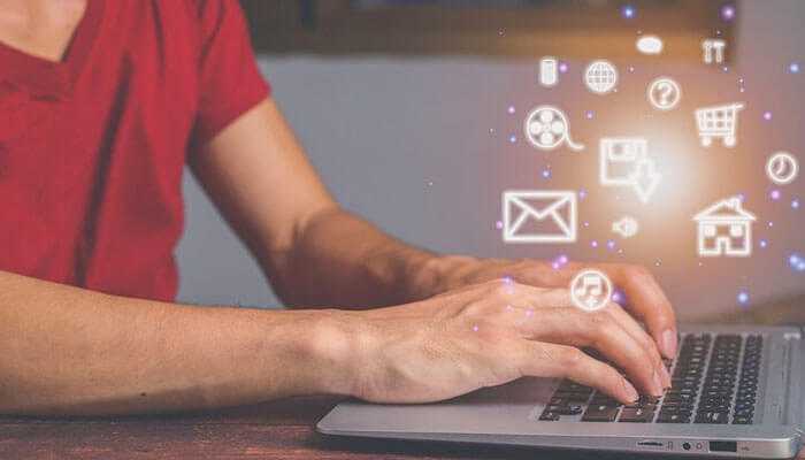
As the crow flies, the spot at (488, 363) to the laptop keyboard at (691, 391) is 0.101 m.
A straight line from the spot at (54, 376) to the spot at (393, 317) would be 0.171 m long.
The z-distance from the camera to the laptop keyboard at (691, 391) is 0.795 m.
